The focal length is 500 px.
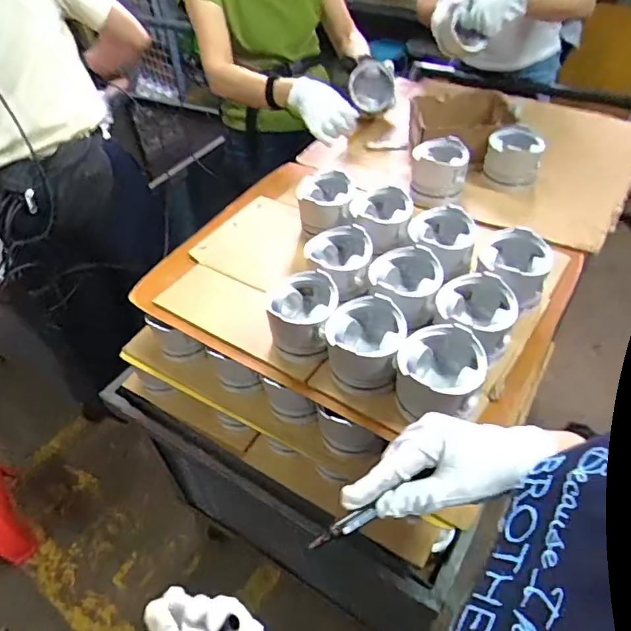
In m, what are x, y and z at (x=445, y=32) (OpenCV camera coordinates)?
(0.290, -0.635, 1.122)

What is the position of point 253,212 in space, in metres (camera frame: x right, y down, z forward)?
(-0.125, -0.208, 1.007)

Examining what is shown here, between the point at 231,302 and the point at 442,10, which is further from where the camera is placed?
the point at 442,10

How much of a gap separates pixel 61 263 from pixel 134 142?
125.7cm

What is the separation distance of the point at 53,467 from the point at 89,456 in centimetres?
11.3

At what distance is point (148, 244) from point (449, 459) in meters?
0.906

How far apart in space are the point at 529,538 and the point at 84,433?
1631 millimetres

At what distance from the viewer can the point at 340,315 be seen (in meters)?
0.681

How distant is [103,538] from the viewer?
4.710 feet

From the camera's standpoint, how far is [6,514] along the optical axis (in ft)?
4.315

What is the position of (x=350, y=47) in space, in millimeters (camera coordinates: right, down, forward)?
(91, -692, 1292)

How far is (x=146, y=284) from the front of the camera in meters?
0.884

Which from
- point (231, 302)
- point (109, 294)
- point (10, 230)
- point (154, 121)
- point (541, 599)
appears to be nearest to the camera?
point (541, 599)

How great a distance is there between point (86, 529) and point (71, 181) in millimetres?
1010

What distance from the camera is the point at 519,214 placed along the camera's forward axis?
0.956m

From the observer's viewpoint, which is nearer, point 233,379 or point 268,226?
point 233,379

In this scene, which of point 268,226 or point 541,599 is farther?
point 268,226

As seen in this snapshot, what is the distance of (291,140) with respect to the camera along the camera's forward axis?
1.361 meters

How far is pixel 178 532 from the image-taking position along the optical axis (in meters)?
1.455

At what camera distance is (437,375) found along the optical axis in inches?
25.26

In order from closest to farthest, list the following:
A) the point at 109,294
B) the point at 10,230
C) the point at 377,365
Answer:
the point at 377,365, the point at 10,230, the point at 109,294

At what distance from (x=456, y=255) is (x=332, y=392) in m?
0.285

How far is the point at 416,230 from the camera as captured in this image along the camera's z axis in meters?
0.821
